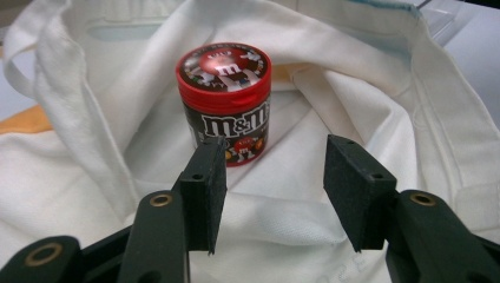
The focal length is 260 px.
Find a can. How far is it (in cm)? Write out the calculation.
Pixel: (223, 73)
Edges: (184, 104), (269, 104)
Apparent size = 269 - 184 = 85 px
Actual size ≈ 5.7 cm
Depth = focal length · actual size / apparent size = 260 · 5.7 / 85 = 17.4 cm
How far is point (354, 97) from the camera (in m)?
0.194
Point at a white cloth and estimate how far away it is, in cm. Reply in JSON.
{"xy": [370, 85], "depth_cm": 19.5}
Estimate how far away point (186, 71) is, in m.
0.164
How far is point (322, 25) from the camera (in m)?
0.214
